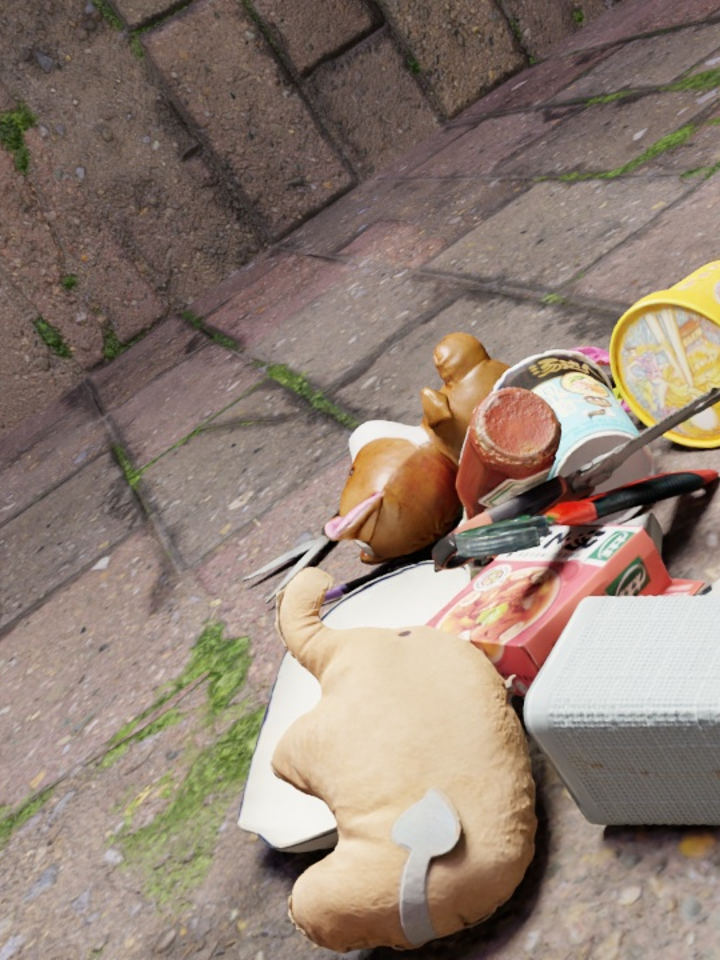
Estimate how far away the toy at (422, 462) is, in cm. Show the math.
Opposite edges: (451, 333), (378, 563)
Real size ~ 19.3 cm
Apparent size = sqrt((451 - 378)**2 + (563 - 333)**2) = 241 px
Focal length ~ 1220 px
Depth = focal length * real size / apparent size = 1220 * 19.3 / 241 = 97.7 cm
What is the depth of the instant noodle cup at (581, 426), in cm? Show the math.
Opposite edges: (534, 353), (614, 485)
Real size ~ 11.2 cm
Apparent size = sqrt((614 - 534)**2 + (485 - 353)**2) = 154 px
Depth = focal length * real size / apparent size = 1220 * 11.2 / 154 = 88.7 cm
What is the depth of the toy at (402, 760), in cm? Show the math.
Opposite edges: (320, 568), (320, 948)
Real size ~ 20.4 cm
Apparent size = 948 - 568 = 380 px
Depth = focal length * real size / apparent size = 1220 * 20.4 / 380 = 65.5 cm
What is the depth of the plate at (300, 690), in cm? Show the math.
Opposite edges: (423, 561), (274, 849)
Real size ~ 21.4 cm
Apparent size = sqrt((423 - 274)**2 + (849 - 561)**2) = 324 px
Depth = focal length * real size / apparent size = 1220 * 21.4 / 324 = 80.6 cm
